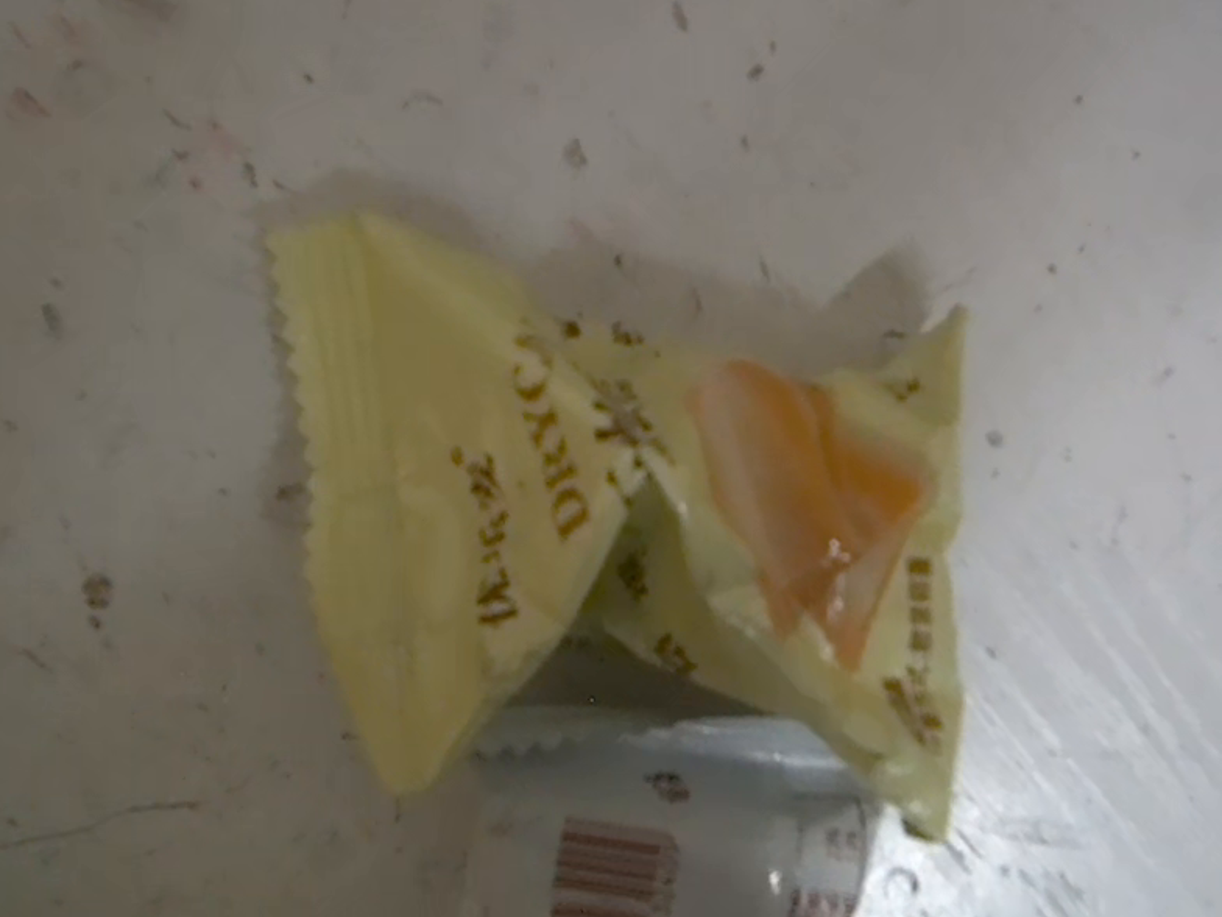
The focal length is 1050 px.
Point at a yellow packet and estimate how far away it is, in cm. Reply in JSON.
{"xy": [552, 470], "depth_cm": 8.9}
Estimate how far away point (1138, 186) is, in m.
0.128
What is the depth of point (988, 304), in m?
0.125
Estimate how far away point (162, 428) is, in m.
0.113
